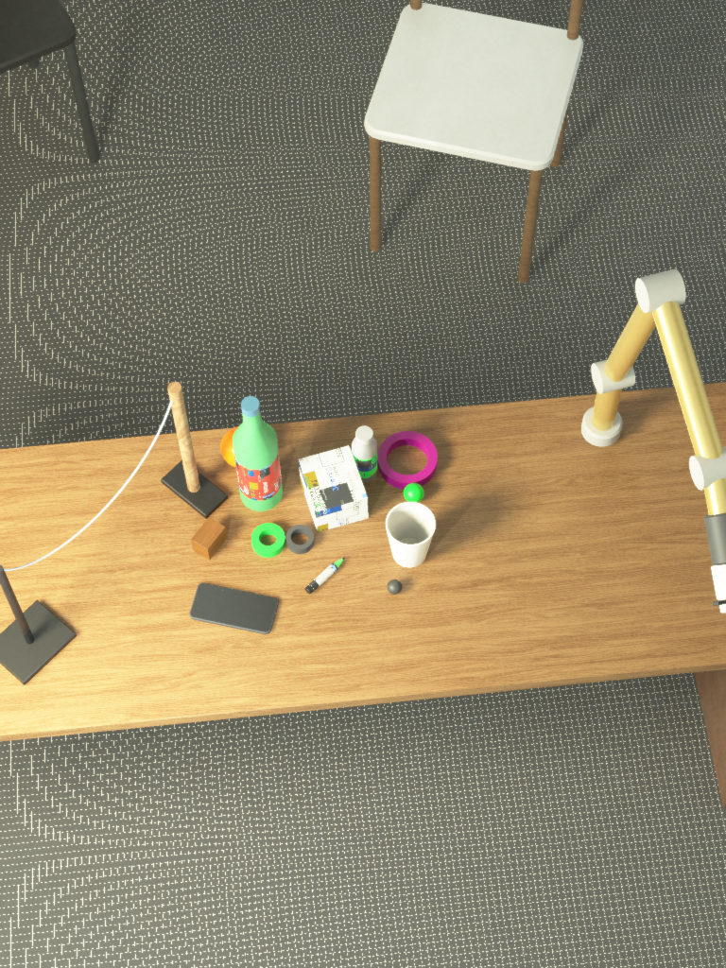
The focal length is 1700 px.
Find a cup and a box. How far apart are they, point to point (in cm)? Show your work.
Cup: pixel (410, 532), depth ≈ 297.6 cm
Box: pixel (333, 489), depth ≈ 295.2 cm
Gap in the image plane ≈ 15.5 cm
Depth gap = 297.6 - 295.2 = 2.4 cm
Total distance = √(gap in the image plane² + depth gap²) = √(15.5² + 2.4²) = 15.7 cm
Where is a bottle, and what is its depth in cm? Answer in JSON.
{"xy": [365, 453], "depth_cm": 296.2}
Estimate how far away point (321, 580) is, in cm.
294.0
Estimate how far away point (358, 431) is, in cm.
294.4
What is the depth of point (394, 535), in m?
2.957
